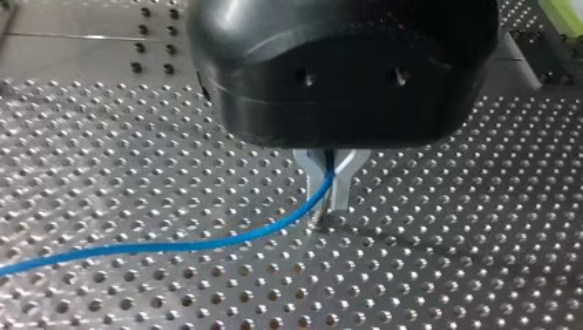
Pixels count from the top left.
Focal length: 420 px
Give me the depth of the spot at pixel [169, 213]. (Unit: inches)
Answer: 12.9 inches
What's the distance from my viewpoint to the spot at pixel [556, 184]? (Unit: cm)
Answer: 40.5 centimeters
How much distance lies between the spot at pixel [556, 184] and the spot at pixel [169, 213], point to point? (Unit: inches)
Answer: 14.1 inches
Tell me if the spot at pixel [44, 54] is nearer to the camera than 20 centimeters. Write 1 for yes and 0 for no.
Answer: 0
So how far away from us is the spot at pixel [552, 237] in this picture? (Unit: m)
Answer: 0.369 meters
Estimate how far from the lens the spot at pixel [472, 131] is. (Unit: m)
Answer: 0.434 meters
